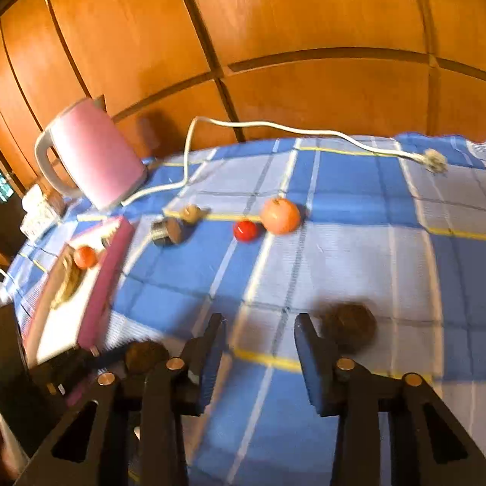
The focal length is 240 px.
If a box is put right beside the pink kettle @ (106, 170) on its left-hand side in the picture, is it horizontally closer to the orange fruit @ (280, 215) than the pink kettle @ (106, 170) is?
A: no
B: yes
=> A: no
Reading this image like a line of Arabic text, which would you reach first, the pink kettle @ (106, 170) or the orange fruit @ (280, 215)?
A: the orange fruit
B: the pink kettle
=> A: the orange fruit
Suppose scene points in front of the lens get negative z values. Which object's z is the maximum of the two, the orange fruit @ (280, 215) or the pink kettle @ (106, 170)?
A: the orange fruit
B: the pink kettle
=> A: the orange fruit
